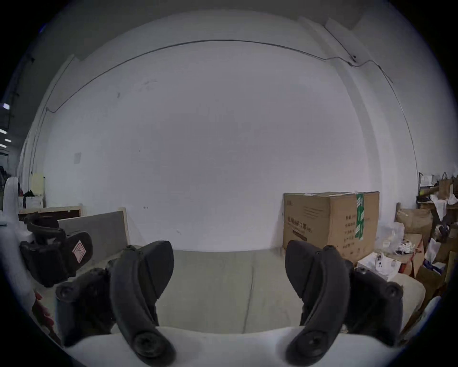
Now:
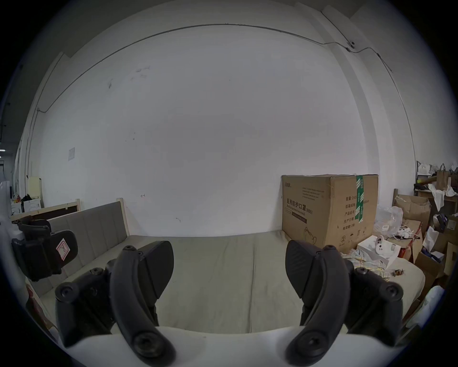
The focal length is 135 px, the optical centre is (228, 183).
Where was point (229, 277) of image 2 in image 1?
[226, 292]
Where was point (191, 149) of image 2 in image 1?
[196, 165]
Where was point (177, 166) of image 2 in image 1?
[181, 181]
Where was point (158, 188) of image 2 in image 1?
[160, 201]
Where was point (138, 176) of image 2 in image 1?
[142, 187]
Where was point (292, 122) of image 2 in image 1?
[295, 140]
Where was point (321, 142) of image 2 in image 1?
[323, 160]
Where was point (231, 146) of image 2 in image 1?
[235, 163]
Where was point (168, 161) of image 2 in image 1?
[172, 175]
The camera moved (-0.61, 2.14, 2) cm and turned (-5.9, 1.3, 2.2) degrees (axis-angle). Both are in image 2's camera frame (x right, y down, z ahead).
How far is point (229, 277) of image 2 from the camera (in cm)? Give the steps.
In image 1: (226, 292)
Lens distortion: too large to triangulate
Estimated depth ≈ 60.4 cm
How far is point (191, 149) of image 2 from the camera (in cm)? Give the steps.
In image 1: (196, 165)
Lens distortion: small
With the camera's turn undone = (196, 165) rotated by (5.9, -1.3, -2.2) degrees = (191, 152)
Shift in y = 152 - 149 = 3 px, too small to triangulate
Estimated depth ≈ 112.2 cm
